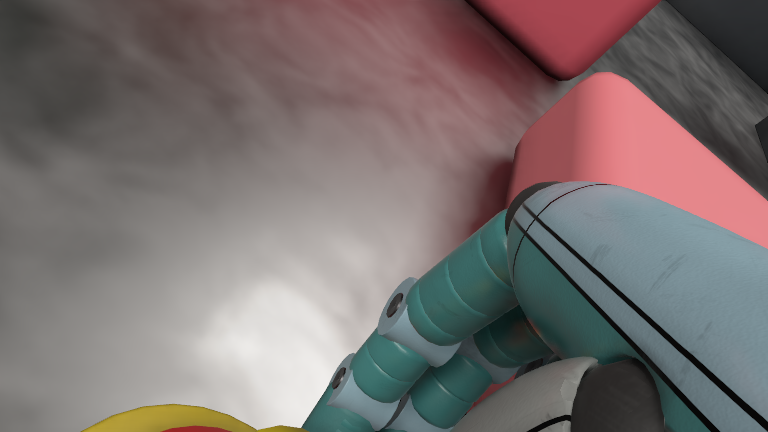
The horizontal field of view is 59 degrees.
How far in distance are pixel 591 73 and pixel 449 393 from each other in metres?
0.594

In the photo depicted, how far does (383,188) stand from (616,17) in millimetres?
311

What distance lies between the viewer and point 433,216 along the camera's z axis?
1.319 feet

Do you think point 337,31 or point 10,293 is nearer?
point 10,293

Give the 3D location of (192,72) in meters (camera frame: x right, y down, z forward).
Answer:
(-0.100, -0.075, 0.351)

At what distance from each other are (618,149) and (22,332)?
296mm

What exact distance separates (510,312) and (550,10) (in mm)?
469

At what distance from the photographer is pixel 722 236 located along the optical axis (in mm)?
98

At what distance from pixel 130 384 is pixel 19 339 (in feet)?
0.129

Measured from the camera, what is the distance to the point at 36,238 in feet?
0.816

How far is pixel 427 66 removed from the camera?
509mm

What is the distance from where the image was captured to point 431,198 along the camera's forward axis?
1.350ft

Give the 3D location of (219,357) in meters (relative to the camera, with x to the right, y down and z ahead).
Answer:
(-0.065, 0.056, 0.264)

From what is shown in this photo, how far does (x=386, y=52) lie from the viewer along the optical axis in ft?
1.589

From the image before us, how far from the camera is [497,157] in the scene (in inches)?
19.31

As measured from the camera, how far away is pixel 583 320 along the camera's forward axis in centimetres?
10.0

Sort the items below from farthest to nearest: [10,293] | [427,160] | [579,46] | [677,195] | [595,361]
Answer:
[579,46], [427,160], [677,195], [10,293], [595,361]

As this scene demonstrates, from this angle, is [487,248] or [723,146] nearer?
[487,248]

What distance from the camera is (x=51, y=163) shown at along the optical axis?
0.888 feet

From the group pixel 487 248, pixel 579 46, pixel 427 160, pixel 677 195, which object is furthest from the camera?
pixel 579 46

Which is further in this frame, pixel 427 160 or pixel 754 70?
pixel 754 70

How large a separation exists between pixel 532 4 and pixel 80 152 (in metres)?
0.431

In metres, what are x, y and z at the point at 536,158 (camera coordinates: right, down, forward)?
(0.097, -0.036, 0.427)
